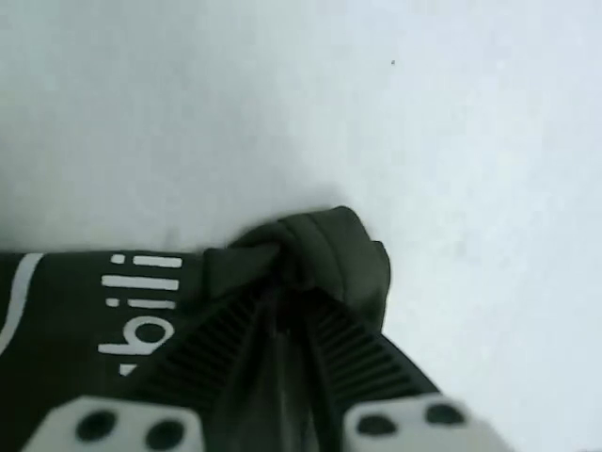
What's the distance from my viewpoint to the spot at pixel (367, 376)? It's about 90 mm away.
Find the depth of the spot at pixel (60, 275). Somewhere near 115 mm.
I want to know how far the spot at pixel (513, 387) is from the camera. Looks like 143 mm.
